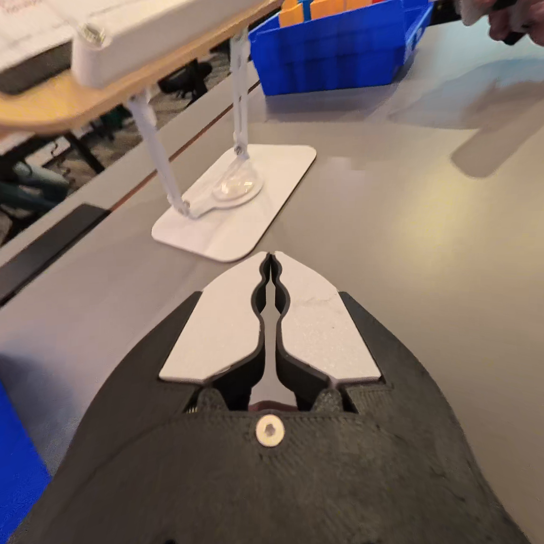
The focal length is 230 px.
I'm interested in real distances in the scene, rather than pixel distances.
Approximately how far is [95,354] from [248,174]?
0.908 ft

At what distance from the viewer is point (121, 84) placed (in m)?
0.145

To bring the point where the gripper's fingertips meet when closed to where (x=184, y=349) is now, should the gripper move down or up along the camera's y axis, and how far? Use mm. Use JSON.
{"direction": "down", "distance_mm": 34}

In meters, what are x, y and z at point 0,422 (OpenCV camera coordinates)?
(-0.216, 0.119, 0.181)

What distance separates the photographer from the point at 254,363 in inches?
2.74

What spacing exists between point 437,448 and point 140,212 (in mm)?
410

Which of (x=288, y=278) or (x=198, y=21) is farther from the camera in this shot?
(x=198, y=21)

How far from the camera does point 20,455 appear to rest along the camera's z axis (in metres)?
0.169

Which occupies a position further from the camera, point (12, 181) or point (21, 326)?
point (12, 181)

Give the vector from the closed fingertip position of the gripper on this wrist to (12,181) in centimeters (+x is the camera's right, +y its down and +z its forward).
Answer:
(-178.8, -61.1, 142.9)

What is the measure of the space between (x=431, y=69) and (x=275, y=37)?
27.7 centimetres

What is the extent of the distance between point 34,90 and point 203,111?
53.0cm

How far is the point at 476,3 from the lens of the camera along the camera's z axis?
0.281 metres

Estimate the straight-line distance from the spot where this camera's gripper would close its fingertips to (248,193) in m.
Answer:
0.185

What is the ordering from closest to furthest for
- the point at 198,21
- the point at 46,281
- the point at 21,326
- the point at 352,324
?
the point at 352,324
the point at 198,21
the point at 21,326
the point at 46,281

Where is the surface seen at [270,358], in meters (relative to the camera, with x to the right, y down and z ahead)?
(-0.001, 0.067, 0.178)

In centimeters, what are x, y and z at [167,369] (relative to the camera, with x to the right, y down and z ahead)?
(-3.0, 2.8, 6.5)

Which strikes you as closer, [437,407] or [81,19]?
[437,407]

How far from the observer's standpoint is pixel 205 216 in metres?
0.301

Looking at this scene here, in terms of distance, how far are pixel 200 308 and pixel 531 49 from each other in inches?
23.69

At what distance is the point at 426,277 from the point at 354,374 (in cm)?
16.0

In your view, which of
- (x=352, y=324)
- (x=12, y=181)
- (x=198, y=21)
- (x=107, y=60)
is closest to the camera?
(x=352, y=324)

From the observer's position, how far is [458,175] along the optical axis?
23.8 centimetres

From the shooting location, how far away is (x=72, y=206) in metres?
0.434

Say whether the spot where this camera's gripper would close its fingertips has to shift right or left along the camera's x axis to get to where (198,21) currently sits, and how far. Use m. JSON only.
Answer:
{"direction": "left", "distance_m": 0.054}

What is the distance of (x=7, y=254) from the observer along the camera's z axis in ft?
1.270

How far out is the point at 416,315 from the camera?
0.170m
